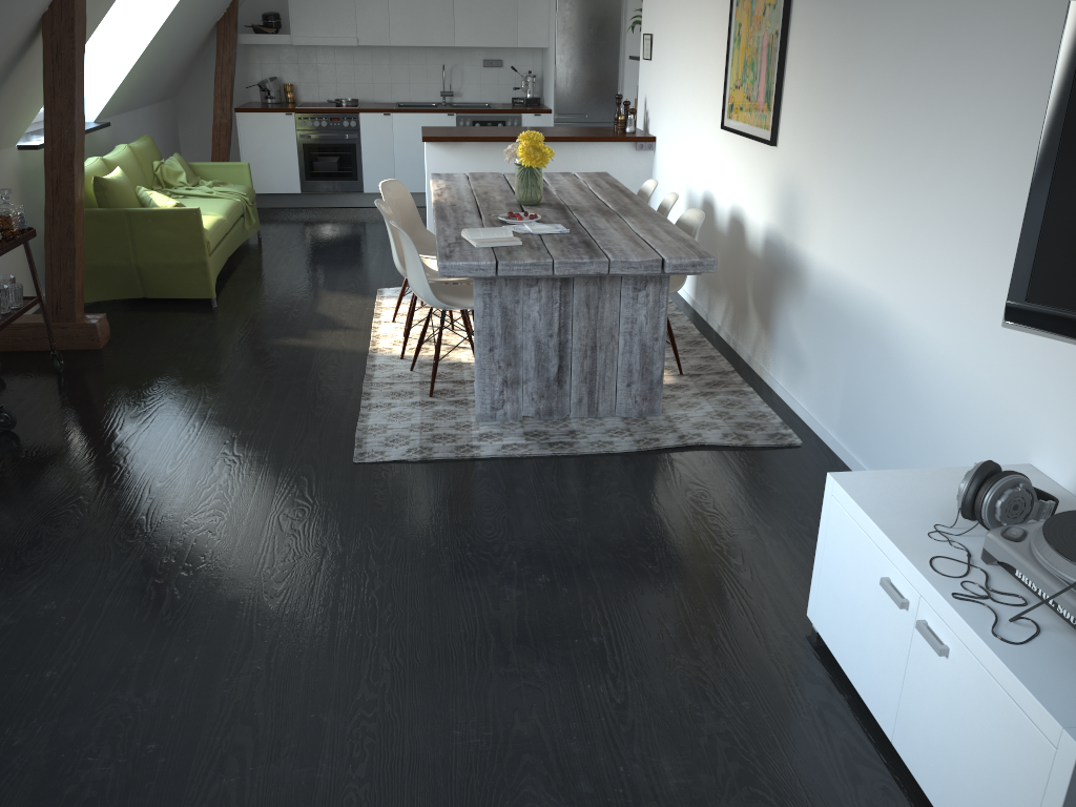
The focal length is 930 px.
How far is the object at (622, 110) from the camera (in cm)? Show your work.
Endpoints: (620, 93), (618, 132)
True span ~ 29.2 cm
Apparent span = sqrt((620 - 618)**2 + (132 - 93)**2) = 39 px
Distance = focal length * true span / apparent span = 930 * 29.2 / 39 = 696.3 cm
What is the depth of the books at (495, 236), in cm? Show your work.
Endpoints: (466, 241), (519, 238)
True span ~ 22.7 cm
Apparent span = sqrt((519 - 466)**2 + (241 - 238)**2) = 53 px
Distance = focal length * true span / apparent span = 930 * 22.7 / 53 = 398.3 cm
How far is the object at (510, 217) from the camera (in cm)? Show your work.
Endpoints: (492, 215), (529, 215)
True span ~ 17.5 cm
Apparent span = 529 - 492 = 37 px
Distance = focal length * true span / apparent span = 930 * 17.5 / 37 = 439.9 cm
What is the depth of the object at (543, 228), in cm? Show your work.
Endpoints: (517, 226), (569, 230)
True span ~ 23.6 cm
Apparent span = sqrt((569 - 517)**2 + (230 - 226)**2) = 52 px
Distance = focal length * true span / apparent span = 930 * 23.6 / 52 = 422.1 cm
